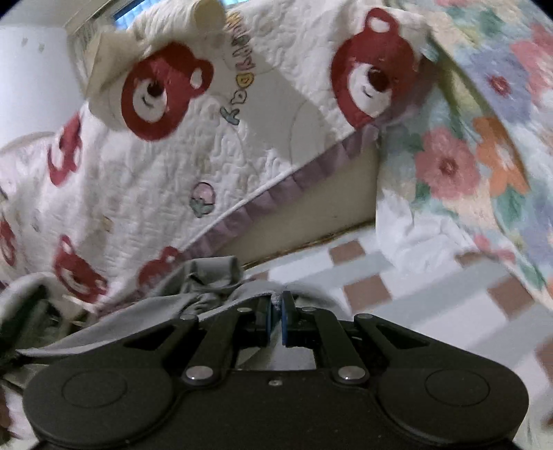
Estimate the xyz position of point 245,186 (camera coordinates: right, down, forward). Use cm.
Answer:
(-5.8, -10.8, 52.4)

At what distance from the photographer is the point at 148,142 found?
49.0 centimetres

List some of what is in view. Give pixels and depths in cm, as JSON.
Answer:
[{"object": "checked rug", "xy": [397, 298], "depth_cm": 34.9}]

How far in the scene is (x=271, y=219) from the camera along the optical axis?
1.825ft

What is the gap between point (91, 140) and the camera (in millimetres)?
490

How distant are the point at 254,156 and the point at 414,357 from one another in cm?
49.1

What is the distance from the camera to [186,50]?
41.1 centimetres

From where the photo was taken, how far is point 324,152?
465mm

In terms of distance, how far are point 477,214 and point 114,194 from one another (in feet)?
2.690

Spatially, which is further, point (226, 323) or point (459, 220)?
point (459, 220)

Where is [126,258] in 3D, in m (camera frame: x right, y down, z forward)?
(-0.400, 0.056, 0.610)

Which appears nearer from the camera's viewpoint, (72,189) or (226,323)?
(226,323)

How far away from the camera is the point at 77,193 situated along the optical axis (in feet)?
1.744

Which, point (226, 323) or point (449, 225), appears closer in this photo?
point (226, 323)

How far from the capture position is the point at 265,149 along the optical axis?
0.490 m

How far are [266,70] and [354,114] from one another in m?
0.194

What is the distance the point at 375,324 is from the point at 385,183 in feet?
1.587

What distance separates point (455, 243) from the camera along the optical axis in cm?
37.0
